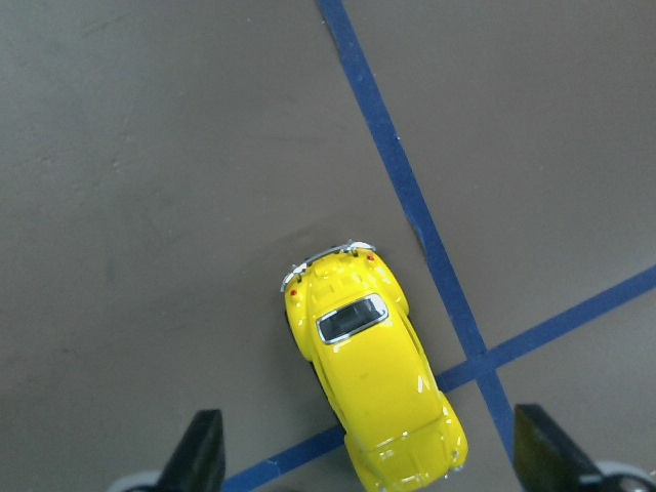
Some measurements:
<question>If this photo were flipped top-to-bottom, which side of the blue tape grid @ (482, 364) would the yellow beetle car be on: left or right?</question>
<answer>left</answer>
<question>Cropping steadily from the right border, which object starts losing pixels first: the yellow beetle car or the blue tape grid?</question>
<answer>the blue tape grid</answer>
